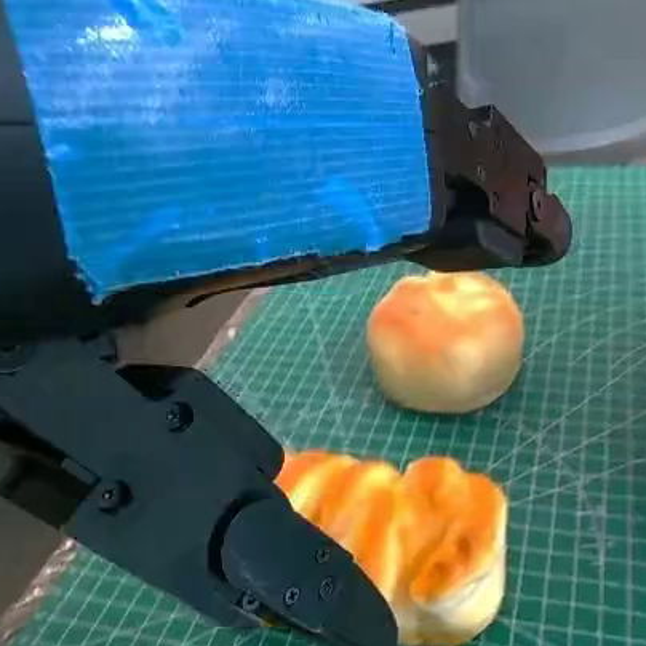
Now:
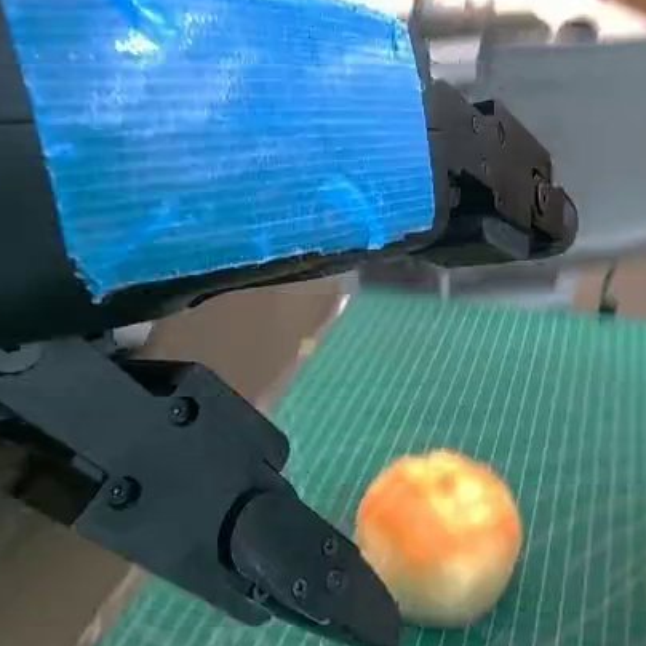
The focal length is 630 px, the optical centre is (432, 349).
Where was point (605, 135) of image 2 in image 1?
[598, 25]
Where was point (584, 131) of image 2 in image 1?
[576, 23]
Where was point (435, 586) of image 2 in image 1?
[445, 368]
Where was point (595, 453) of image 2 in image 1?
[594, 273]
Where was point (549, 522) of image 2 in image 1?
[552, 329]
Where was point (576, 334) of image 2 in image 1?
[572, 183]
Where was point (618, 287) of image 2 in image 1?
hidden
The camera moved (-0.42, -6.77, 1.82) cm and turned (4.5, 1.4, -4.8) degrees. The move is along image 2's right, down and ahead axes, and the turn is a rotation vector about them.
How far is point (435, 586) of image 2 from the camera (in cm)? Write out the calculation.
In image 1: (445, 368)
Lens distortion: small
With the camera's turn undone = (445, 368) rotated by (-4.5, -1.4, 4.8) degrees = (426, 418)
Parallax in y = 418 - 586 = -168 px
Pixels from centre = 418 - 349 = 69 px
Depth = (focal length * move down - pixels from centre * move ahead) / parallax = (630 * (-6.77) - 69 * 1.82) / (-168) = (-4265.1 - 125.58) / (-168) = -4390.68 / (-168) = 26.1 cm
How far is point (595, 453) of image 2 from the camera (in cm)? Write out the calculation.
In image 1: (594, 273)
Lens distortion: small
With the camera's turn undone = (594, 273) rotated by (-4.5, -1.4, 4.8) degrees = (581, 336)
Parallax in y = 336 - 453 = -117 px
Pixels from centre = 336 - 349 = -13 px
Depth = (focal length * move down - pixels from centre * move ahead) / parallax = (630 * (-6.77) - (-13) * 1.82) / (-117) = (-4265.1 - (-23.66)) / (-117) = -4241.44 / (-117) = 36.3 cm
